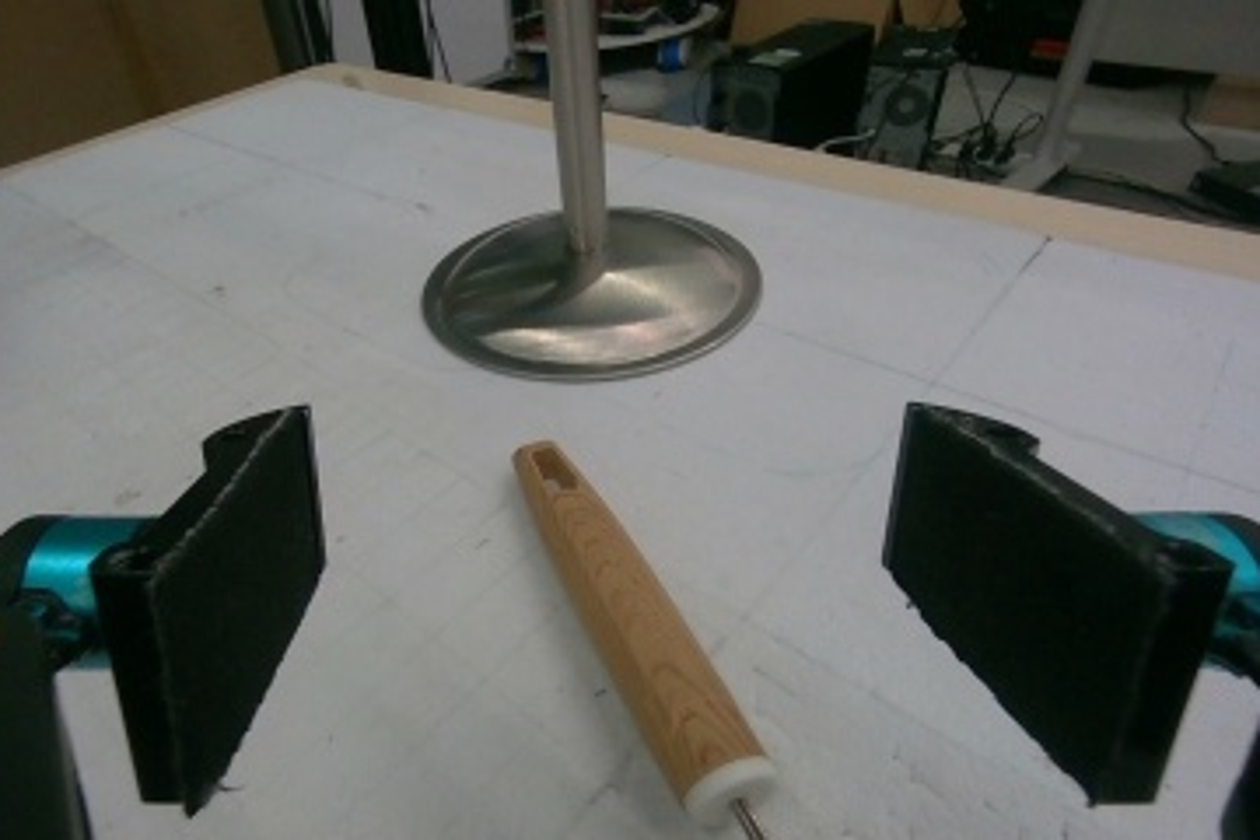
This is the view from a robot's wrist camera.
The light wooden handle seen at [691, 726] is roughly 20 millimeters across.
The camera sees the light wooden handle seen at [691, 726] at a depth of 153 millimeters.
